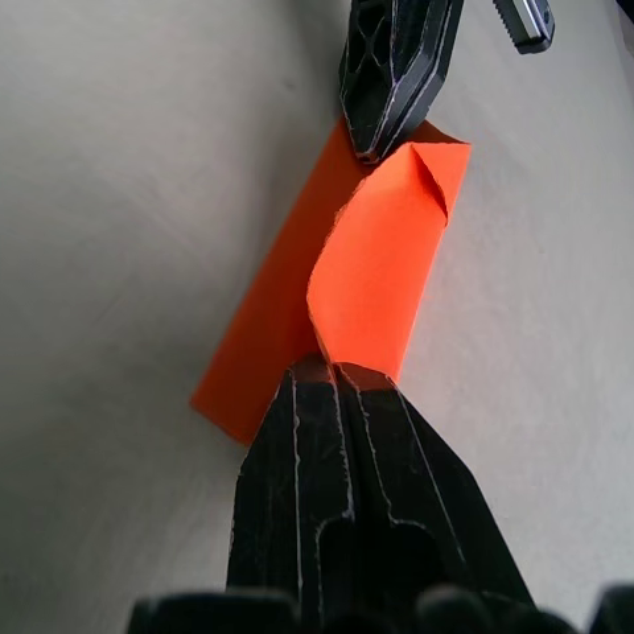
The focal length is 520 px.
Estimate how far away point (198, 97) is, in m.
0.121
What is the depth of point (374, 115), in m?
0.144
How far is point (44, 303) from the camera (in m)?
0.086
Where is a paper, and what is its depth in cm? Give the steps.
Pixel: (359, 237)
Edges: (272, 249), (412, 324)
Apparent span = √((412 − 272)² + (324 − 249)²) = 159 px
Actual span ≈ 3.8 cm
Depth = focal length × actual span / apparent span = 520 × 3.8 / 159 = 12.4 cm
